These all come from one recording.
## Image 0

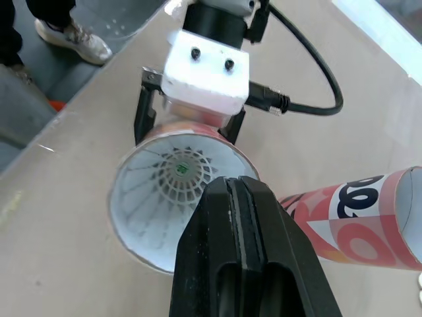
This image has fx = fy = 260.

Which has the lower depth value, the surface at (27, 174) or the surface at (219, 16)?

surface at (219, 16)

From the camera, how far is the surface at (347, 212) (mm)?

189

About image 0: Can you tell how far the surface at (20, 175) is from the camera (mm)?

217

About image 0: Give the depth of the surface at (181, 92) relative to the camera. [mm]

139

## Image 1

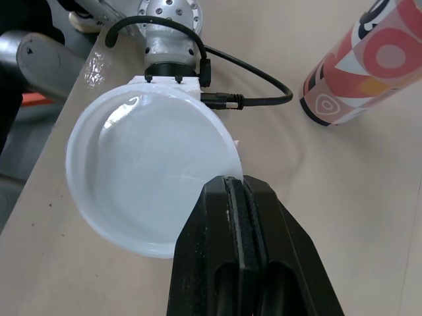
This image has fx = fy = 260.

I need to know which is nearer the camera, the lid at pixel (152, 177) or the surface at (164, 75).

lid at pixel (152, 177)

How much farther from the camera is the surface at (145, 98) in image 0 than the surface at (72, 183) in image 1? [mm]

97

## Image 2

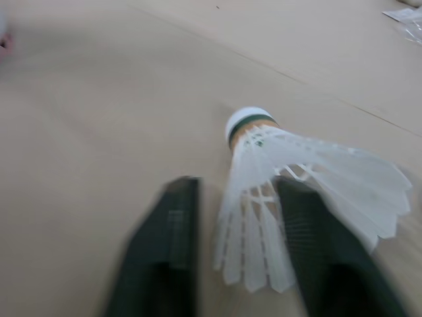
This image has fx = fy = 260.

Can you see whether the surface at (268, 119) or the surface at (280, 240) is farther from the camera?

surface at (268, 119)

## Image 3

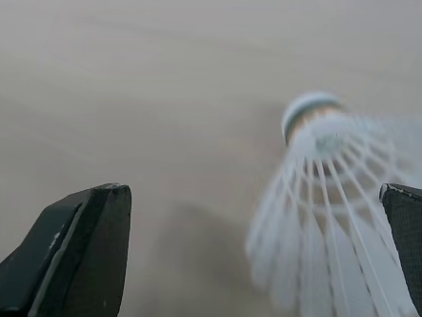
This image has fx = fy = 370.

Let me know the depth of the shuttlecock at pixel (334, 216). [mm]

121

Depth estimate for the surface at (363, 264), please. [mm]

112

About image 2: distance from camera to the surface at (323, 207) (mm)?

71

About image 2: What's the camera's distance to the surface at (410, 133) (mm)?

174

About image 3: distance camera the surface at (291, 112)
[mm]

151

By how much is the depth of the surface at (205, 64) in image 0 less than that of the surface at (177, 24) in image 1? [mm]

75

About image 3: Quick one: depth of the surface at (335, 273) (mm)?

111

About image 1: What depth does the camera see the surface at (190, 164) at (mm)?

115

